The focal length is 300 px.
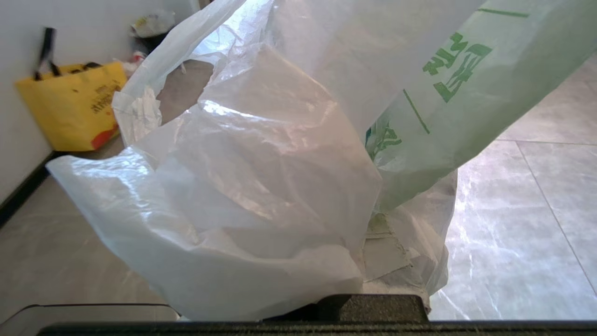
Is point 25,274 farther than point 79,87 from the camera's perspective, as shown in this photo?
No

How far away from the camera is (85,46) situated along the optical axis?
3.796 feet

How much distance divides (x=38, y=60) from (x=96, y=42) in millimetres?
280

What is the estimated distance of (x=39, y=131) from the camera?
0.996 metres

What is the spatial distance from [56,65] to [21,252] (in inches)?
24.93

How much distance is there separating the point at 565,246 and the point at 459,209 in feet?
0.878

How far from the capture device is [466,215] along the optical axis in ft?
2.805

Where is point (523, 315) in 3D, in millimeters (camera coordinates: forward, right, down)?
(652, 491, 323)

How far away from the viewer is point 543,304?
27.04 inches

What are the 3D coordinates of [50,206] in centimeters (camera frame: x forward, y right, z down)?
(93.2, -77.5, 12.2)

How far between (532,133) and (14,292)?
5.433 feet

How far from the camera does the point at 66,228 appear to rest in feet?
2.874

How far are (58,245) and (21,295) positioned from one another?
0.137 meters

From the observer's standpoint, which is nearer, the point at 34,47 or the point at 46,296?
the point at 46,296

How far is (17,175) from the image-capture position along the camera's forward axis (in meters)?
0.936

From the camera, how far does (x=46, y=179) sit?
1011 millimetres

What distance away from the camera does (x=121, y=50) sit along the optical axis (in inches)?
53.56

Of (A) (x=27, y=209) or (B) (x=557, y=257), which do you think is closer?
(B) (x=557, y=257)

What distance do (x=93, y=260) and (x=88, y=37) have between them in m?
0.886

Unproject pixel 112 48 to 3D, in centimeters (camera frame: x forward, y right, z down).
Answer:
(130.1, -80.8, -51.8)

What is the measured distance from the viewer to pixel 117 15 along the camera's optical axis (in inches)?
51.68
